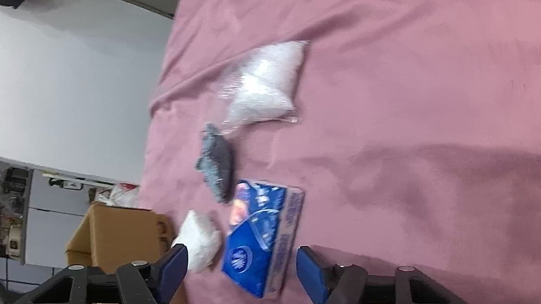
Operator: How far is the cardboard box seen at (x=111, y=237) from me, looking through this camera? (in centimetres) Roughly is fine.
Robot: 25 cm.
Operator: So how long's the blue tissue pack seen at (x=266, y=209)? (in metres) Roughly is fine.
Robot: 0.07 m.
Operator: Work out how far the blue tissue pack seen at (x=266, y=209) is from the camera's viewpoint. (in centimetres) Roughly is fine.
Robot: 17 cm.
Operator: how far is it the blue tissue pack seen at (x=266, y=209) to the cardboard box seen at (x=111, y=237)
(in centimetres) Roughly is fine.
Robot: 16 cm.
